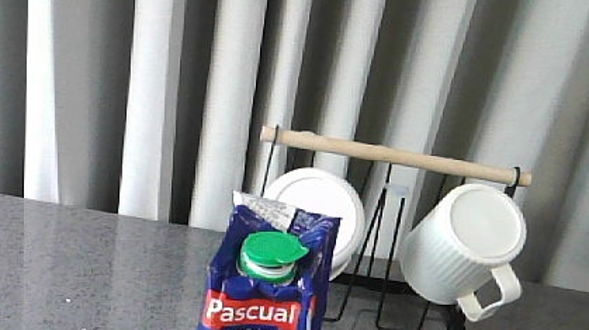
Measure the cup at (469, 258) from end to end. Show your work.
True size ≈ 11.5 cm
Edges: (428, 299), (518, 210)
Size in pixels = √((518 - 428)² + (299 - 210)²) = 127 px
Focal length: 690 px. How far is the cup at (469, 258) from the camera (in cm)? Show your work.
Distance = focal length · true size / size in pixels = 690 · 11.5 / 127 = 62.5 cm
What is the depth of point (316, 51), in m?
0.741
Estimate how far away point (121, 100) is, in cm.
79.2
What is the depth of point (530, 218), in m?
0.848
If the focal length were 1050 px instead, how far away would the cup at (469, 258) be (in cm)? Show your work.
Distance = focal length · true size / size in pixels = 1050 · 11.5 / 127 = 95.1 cm
